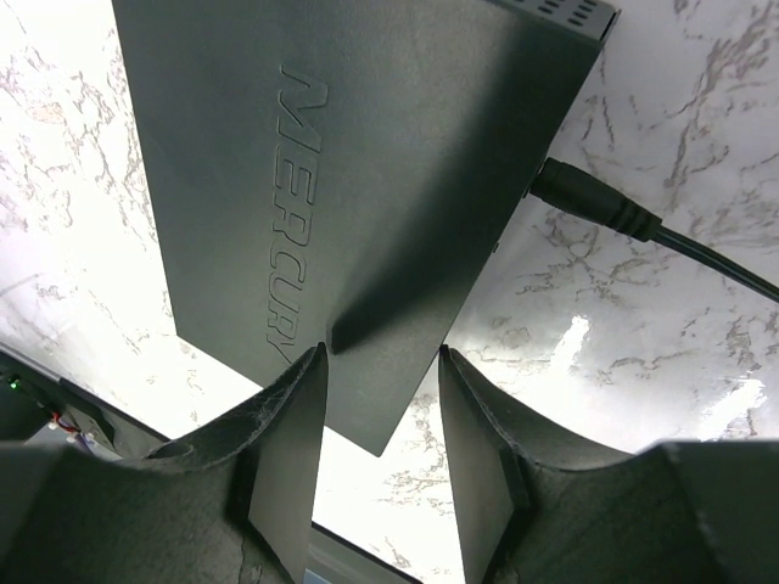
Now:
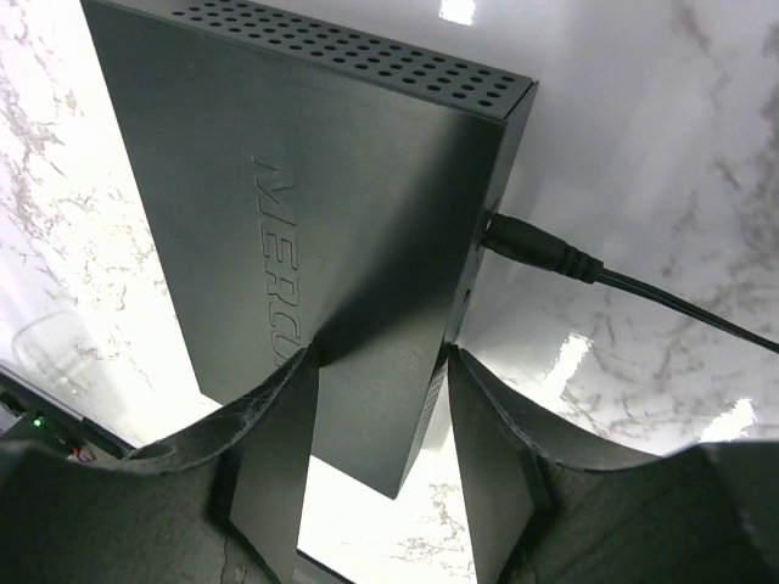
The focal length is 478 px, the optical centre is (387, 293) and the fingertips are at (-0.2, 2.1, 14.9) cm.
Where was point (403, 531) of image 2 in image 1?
[388, 465]
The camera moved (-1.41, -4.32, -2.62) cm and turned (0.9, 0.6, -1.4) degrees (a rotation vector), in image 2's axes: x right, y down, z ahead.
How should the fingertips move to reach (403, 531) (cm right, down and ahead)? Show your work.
Same point in image 1: (388, 465)
Lens distortion: small
Without the rotation = (388, 465) rotated by (-0.9, -0.6, 1.4) degrees = (379, 473)
Disparity in y = 473 - 531 = -58 px
Pixels from centre = 473 - 293 = 180 px
Depth = (focal length * move down - pixels from centre * move ahead) / disparity = (478 * (-4.32) - 180 * (-2.62)) / (-58) = (-2064.96 - (-471.6)) / (-58) = -1593.36 / (-58) = 27.5 cm
Right of the camera ~ 0.9 cm
Down from the camera ~ 13.9 cm
From the fingertips = (right, down, depth) - fingertips = (0.9, 13.9, 27.5) - (-0.2, 2.1, 14.9) = (1.1, 11.8, 12.6) cm
Between the fingers? no
